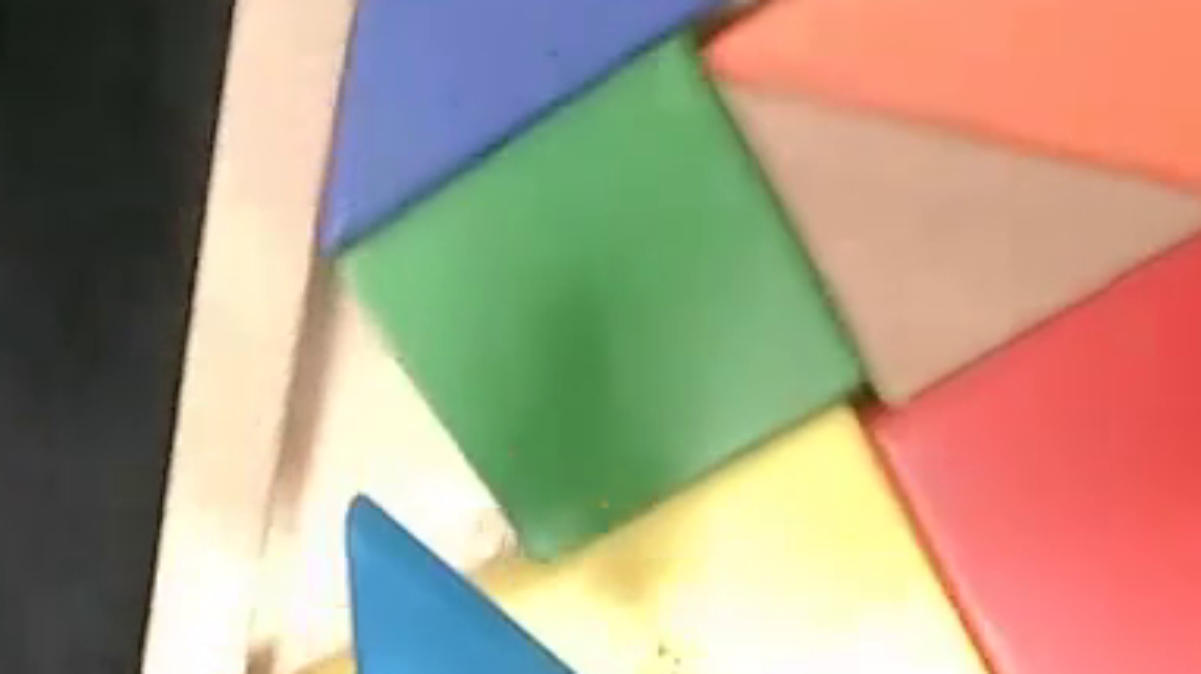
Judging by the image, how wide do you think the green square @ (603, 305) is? 35 millimeters.
